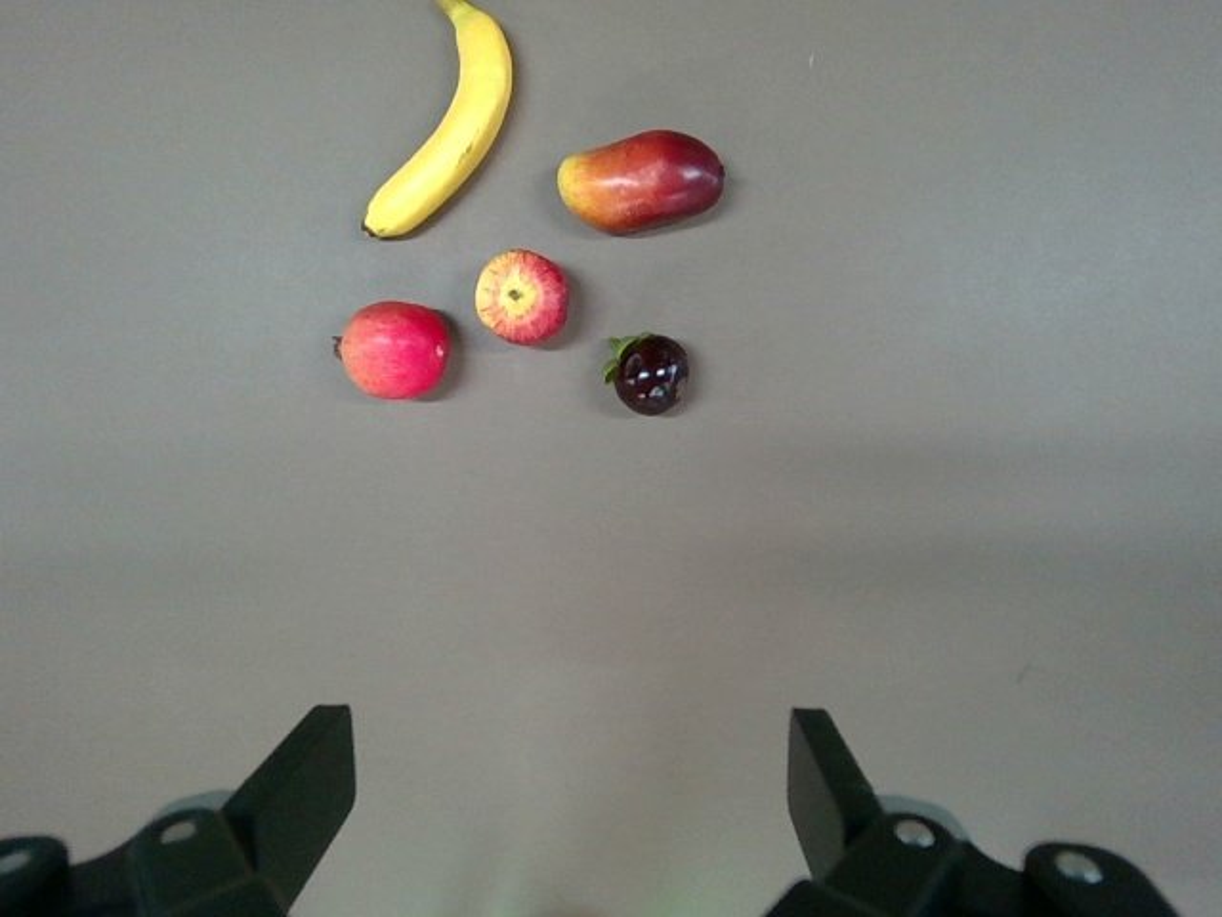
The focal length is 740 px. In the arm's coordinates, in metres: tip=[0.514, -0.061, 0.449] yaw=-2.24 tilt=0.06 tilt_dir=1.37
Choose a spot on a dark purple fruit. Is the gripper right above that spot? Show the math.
Dark purple fruit: pixel (646, 371)
Going straight down, the gripper lands at: (633, 479)
Offset right in the image ≈ 0.013 m
Offset up in the image ≈ 0.087 m
Image right, in the arm's axes = (cos(yaw), sin(yaw)) = (cos(-2.24), sin(-2.24)) = (-0.620, -0.784)
Image up, in the arm's axes = (-sin(yaw), cos(yaw)) = (0.784, -0.620)
Move = offset right · image right + offset up · image up = 0.013 · (-0.620, -0.784) + 0.087 · (0.784, -0.620) = (0.060, -0.064) m
New position = tip + move = (0.514, -0.061) + (0.060, -0.064) = (0.574, -0.125) m
Length of the move = √(0.060² + (-0.064)²) = 0.088 m
Lined up (within 0.02 m)? 0.088 ≥ 0.02, so no
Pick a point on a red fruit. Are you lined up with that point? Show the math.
Red fruit: pixel (392, 348)
Going straight down, the gripper lands at: (633, 479)
Offset right in the image ≈ -0.173 m
Offset up in the image ≈ 0.108 m
Image right, in the arm's axes = (cos(yaw), sin(yaw)) = (cos(-2.24), sin(-2.24)) = (-0.620, -0.784)
Image up, in the arm's axes = (-sin(yaw), cos(yaw)) = (0.784, -0.620)
Move = offset right · image right + offset up · image up = -0.173 · (-0.620, -0.784) + 0.108 · (0.784, -0.620) = (0.192, 0.069) m
New position = tip + move = (0.514, -0.061) + (0.192, 0.069) = (0.706, 0.008) m
Length of the move = √(0.192² + 0.069²) = 0.204 m
Lined up (within 0.02 m)? 0.204 ≥ 0.02, so no
